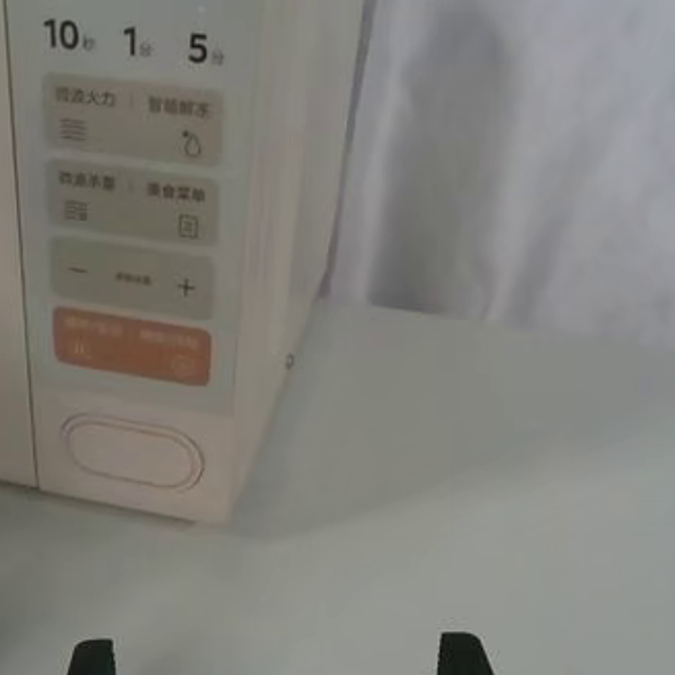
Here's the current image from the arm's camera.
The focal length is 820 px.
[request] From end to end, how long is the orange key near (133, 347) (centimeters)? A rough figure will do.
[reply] Approximately 6 cm.
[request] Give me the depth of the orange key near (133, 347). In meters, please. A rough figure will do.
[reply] Roughly 0.29 m.
